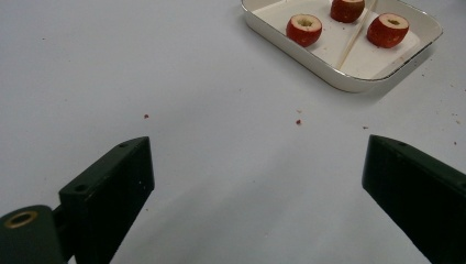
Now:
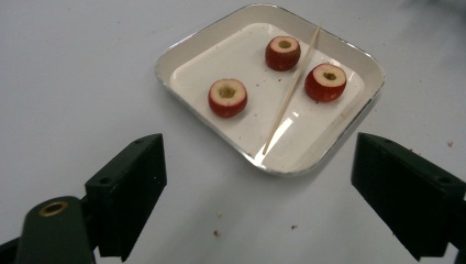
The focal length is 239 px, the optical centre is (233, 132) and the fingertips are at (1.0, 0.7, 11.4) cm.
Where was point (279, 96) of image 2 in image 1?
[344, 39]
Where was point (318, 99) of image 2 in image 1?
[379, 44]
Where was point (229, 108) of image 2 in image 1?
[307, 34]
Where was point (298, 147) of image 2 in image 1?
[364, 75]
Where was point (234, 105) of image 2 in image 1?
[312, 31]
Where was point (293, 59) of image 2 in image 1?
[358, 11]
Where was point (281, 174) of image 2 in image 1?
[358, 79]
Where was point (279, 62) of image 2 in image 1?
[345, 11]
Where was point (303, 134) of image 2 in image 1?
[367, 67]
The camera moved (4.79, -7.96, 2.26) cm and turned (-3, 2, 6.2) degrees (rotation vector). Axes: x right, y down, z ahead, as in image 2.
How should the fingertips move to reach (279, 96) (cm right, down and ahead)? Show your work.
Same point in image 1: (344, 39)
Lens distortion: small
Without the rotation = (344, 39) rotated by (3, -2, -6.2) degrees = (325, 15)
Parallax in y = 15 − 96 = -81 px
Pixels from centre = 15 − 132 = -117 px
Depth = (focal length × move down − pixels from centre × move ahead) ÷ parallax = (239 × (-7.96) − (-117) × 2.26) ÷ (-81) = (-1902.44 − (-264.42)) ÷ (-81) = -1638.02 ÷ (-81) = 20.2 cm
Right of the camera = (x − centre x) × depth ÷ focal length = (279 − 233) × 20.2 ÷ 239 = 3.9 cm
Down from the camera = (y − centre y) × depth ÷ focal length = (96 − 132) × 20.2 ÷ 239 = -3.0 cm
Offset = (right, down, depth) − fingertips = (3.9, -3.0, 20.2) − (1.0, 0.7, 11.4) = (2.9, -3.7, 8.8) cm
Would closing now pinch that exact spot? no
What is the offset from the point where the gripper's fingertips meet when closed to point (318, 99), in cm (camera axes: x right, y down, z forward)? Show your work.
Same point in image 1: (379, 44)
Lens distortion: small
Without the rotation = (379, 44) rotated by (3, -2, -6.2) degrees = (360, 16)
Parallax in y = 16 − 99 = -83 px
Pixels from centre = 16 − 132 = -116 px
Depth = (focal length × move down − pixels from centre × move ahead) ÷ parallax = (239 × (-7.96) − (-116) × 2.26) ÷ (-83) = (-1902.44 − (-262.16)) ÷ (-83) = -1640.28 ÷ (-83) = 19.8 cm
Right of the camera = (x − centre x) × depth ÷ focal length = (318 − 233) × 19.8 ÷ 239 = 7.0 cm
Down from the camera = (y − centre y) × depth ÷ focal length = (99 − 132) × 19.8 ÷ 239 = -2.7 cm
Offset = (right, down, depth) − fingertips = (7.0, -2.7, 19.8) − (1.0, 0.7, 11.4) = (6.0, -3.4, 8.4) cm
Would closing now pinch that exact spot? no
